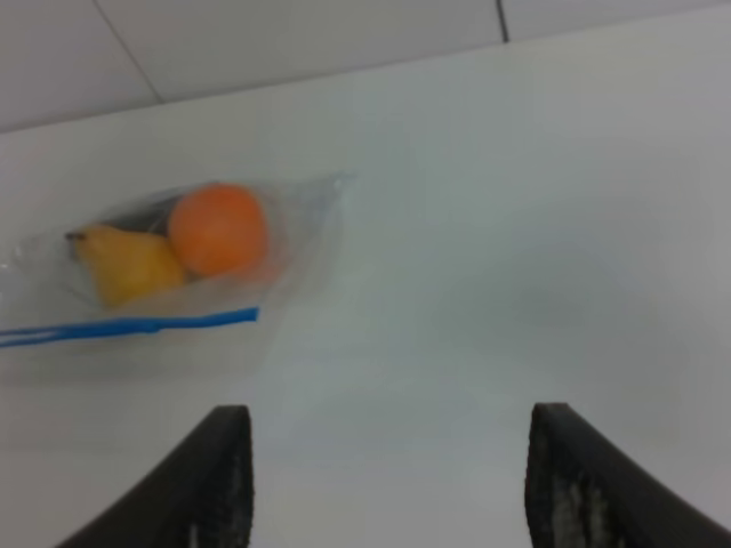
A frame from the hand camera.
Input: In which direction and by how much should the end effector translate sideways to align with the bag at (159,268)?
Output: Around 6.1 in left.
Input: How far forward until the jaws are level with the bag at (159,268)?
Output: Looks like 14.9 in.
